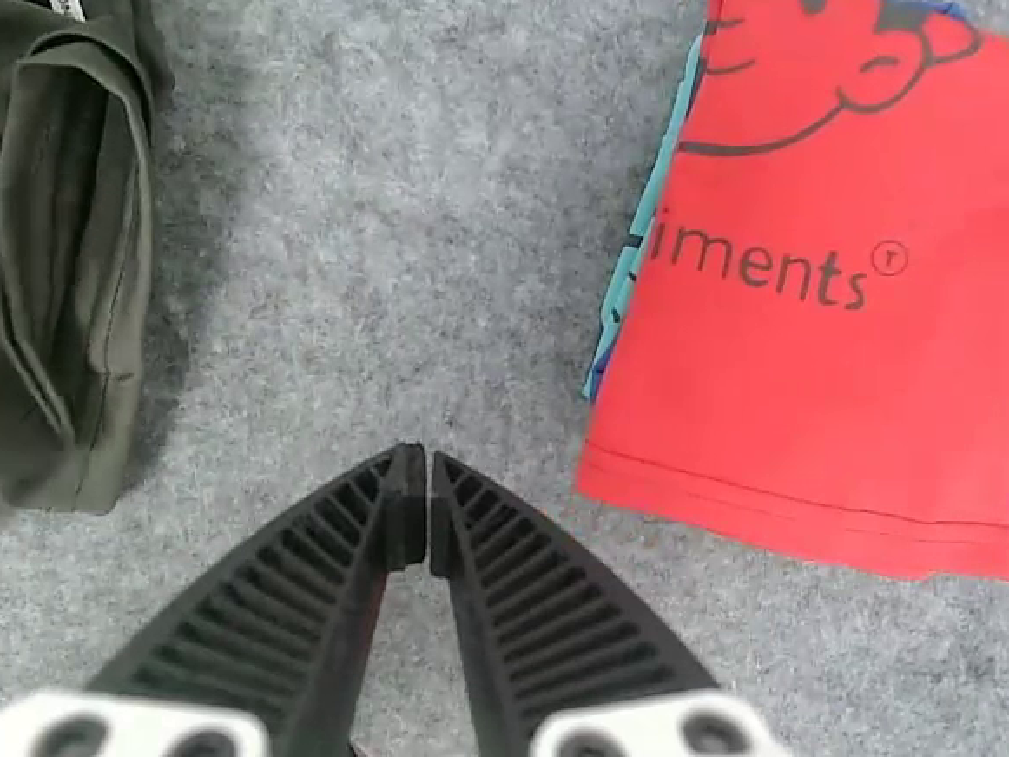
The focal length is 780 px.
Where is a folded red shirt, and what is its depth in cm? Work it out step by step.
Position in the image: (794, 271)
Endpoints: (782, 553), (915, 1)
Size in pixels = sqrt((915 - 782)**2 + (553 - 1)**2) = 568 px
True size ~ 17.4 cm
Distance = focal length * true size / size in pixels = 780 * 17.4 / 568 = 23.9 cm
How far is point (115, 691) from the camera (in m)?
0.077
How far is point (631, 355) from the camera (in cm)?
24.6
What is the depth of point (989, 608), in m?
0.317
